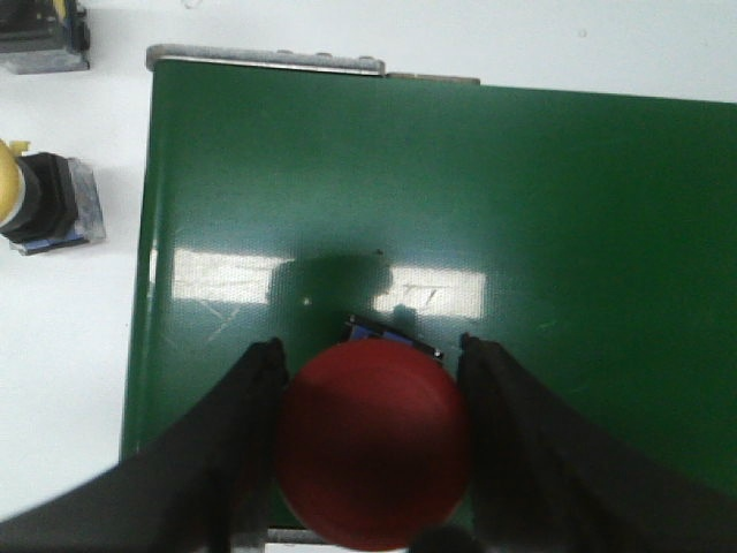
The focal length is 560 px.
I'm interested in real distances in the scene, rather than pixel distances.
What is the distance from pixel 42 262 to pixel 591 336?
226 mm

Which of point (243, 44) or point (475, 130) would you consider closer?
point (475, 130)

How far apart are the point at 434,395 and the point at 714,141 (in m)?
0.150

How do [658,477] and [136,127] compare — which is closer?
[658,477]

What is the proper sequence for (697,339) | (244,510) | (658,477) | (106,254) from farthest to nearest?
(106,254) → (697,339) → (244,510) → (658,477)

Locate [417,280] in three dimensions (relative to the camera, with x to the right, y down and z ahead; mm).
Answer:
(16, 10, 188)

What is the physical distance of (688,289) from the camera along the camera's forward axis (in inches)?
7.52

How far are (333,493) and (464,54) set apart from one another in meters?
0.215

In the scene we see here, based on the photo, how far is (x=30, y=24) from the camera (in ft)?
0.714

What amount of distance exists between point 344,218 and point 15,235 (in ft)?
0.410

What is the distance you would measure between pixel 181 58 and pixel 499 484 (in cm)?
16.0

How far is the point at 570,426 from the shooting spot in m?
0.084

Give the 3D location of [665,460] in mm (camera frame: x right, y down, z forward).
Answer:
(97, 69, 187)

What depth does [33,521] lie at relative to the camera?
6.0cm

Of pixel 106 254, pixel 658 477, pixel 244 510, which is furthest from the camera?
pixel 106 254

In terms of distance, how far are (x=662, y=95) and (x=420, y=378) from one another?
8.80 inches

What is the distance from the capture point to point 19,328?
24.5 centimetres

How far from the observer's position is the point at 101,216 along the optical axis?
25.0cm

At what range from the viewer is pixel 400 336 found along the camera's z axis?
0.183m

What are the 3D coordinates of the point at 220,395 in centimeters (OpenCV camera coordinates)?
(-2.5, 2.4, 9.5)

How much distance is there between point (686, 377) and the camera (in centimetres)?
18.9

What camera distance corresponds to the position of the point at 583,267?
0.190 m
